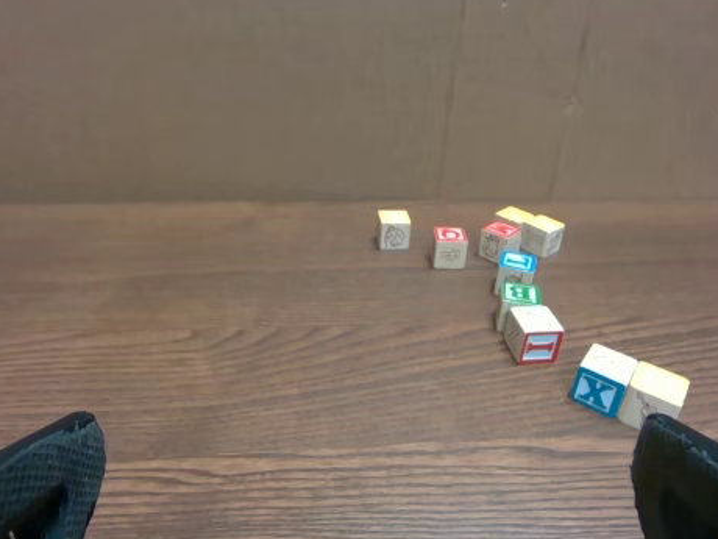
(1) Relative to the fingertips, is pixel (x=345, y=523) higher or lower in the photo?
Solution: Lower.
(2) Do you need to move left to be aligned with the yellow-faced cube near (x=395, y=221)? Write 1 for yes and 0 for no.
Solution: 0
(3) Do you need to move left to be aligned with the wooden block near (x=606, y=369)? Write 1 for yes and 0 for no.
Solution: 0
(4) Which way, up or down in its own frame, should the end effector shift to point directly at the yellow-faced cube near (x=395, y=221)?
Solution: Down.
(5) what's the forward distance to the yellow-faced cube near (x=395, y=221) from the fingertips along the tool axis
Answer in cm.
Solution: 39.0 centimetres.
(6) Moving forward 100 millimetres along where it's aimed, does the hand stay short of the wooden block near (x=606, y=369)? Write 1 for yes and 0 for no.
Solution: 1
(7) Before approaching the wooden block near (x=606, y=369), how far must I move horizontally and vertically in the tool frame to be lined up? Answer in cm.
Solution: 15.6 centimetres to the right, then 13.0 centimetres down.
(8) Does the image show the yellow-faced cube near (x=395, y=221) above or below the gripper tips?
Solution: Above.
